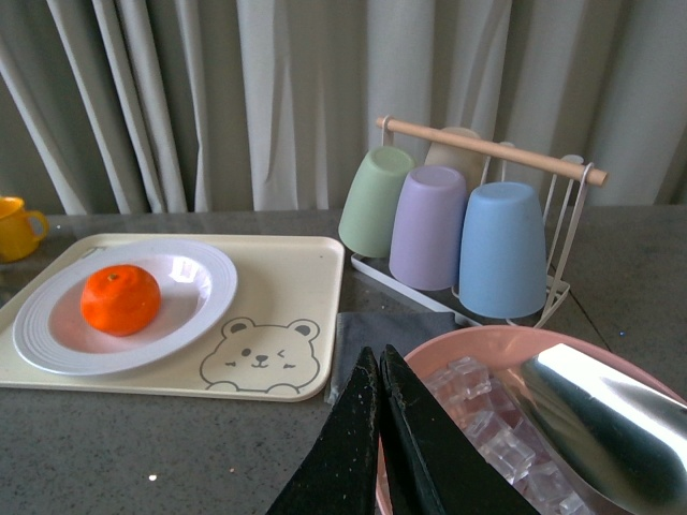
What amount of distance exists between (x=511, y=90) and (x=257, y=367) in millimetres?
497

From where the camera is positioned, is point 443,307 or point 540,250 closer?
point 540,250

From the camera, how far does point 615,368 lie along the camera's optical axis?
284 mm

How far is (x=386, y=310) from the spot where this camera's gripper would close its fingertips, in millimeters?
378

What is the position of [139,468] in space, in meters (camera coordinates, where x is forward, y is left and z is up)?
(0.325, 0.157, -0.158)

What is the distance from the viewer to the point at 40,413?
367mm

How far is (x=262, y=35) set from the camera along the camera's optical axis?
0.529 m

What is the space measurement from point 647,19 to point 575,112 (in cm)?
13.2

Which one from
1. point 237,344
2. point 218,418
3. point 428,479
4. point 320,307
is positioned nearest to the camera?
point 428,479

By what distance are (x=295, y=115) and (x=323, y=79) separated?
6.1 cm

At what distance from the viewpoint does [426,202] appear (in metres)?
0.383

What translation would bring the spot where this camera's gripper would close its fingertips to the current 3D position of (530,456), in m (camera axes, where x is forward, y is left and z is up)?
(0.162, -0.108, -0.097)

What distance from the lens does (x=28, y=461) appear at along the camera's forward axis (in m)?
0.331

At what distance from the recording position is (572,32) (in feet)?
1.735

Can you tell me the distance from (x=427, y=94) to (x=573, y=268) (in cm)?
29.4

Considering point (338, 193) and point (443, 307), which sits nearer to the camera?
point (443, 307)

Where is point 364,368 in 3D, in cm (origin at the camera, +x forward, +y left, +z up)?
(8.8, -0.4, -2.2)

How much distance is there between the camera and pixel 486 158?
0.466 m

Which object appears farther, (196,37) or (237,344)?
(196,37)

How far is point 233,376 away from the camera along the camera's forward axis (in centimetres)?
39.8

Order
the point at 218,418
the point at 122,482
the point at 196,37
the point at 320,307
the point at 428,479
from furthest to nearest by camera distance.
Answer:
the point at 196,37, the point at 320,307, the point at 218,418, the point at 122,482, the point at 428,479

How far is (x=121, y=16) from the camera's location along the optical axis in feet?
1.730

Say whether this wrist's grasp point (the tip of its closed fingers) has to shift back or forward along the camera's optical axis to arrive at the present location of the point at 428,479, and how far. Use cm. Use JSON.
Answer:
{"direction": "back", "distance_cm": 3.8}

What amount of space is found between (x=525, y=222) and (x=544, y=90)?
0.327 metres

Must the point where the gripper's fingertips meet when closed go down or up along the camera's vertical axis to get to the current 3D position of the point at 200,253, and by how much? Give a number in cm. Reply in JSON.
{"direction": "up", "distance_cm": 3.3}

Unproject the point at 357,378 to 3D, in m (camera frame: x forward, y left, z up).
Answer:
(0.085, -0.003, -0.023)

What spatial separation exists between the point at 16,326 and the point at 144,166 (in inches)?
11.95
